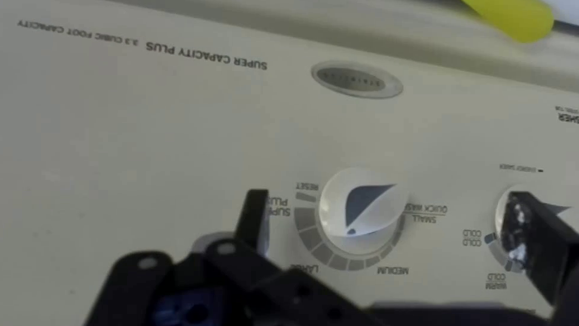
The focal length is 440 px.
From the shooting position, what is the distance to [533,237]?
13.7 cm

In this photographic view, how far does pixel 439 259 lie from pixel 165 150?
0.138 metres

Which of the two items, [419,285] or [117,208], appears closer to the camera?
[117,208]

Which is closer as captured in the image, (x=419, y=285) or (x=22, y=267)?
(x=22, y=267)

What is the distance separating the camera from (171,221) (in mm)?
176

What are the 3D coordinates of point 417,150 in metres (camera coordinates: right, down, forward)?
(0.064, -0.006, 0.216)

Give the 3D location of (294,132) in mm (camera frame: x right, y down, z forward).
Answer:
(2, -14, 198)

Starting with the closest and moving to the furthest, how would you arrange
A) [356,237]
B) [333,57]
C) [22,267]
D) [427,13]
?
[22,267] → [356,237] → [333,57] → [427,13]

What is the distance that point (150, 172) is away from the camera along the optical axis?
0.177 metres

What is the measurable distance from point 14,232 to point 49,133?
3.8cm

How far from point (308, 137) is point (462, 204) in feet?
0.287

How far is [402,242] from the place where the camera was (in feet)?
0.677

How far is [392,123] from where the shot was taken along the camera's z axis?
215 millimetres

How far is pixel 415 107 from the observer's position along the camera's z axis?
0.726ft

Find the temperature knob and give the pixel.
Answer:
(504,203)

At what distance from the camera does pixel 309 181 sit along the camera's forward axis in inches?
7.70

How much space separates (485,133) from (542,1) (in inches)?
3.32

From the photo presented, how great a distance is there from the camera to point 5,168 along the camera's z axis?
161 millimetres
